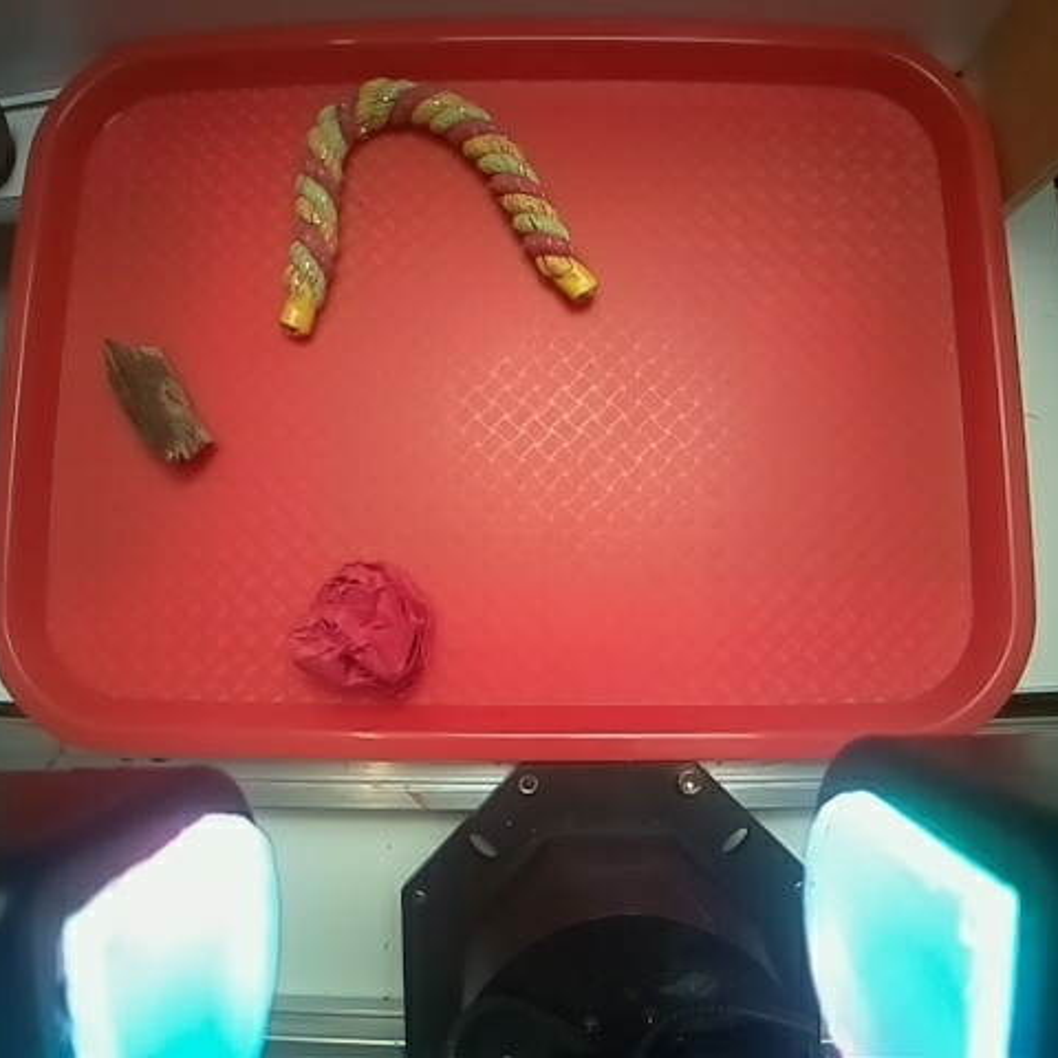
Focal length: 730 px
For a two-finger grasp, how wide is the wood chip at x=159, y=402?
About 0.025 m
The wood chip at x=159, y=402 to the red tray at x=774, y=554, how far?
About 0.254 m
